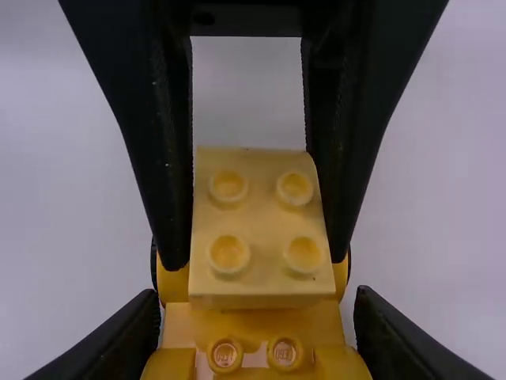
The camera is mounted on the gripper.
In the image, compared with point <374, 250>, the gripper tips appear lower.
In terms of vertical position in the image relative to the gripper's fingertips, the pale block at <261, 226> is further up.
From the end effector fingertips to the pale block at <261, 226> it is 0.034m.
